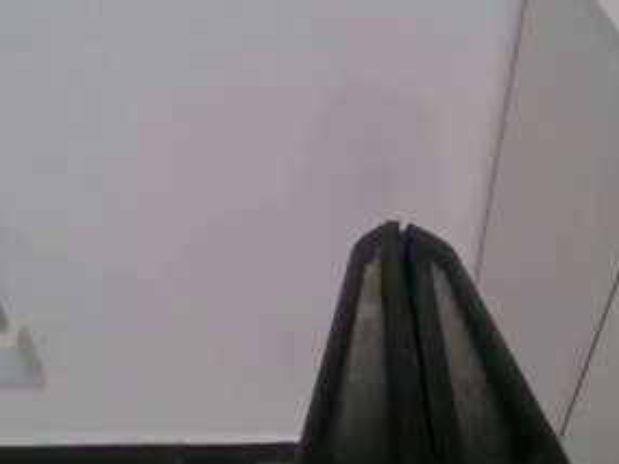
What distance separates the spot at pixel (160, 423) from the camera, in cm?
92.1cm from the camera.
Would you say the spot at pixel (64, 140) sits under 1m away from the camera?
Yes
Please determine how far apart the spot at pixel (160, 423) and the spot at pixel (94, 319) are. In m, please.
0.197m
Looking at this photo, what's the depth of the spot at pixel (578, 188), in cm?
I'd say 43.4cm.
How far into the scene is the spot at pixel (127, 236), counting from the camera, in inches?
I'd estimate 28.5in.
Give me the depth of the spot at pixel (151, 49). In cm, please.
Maybe 60.0cm.
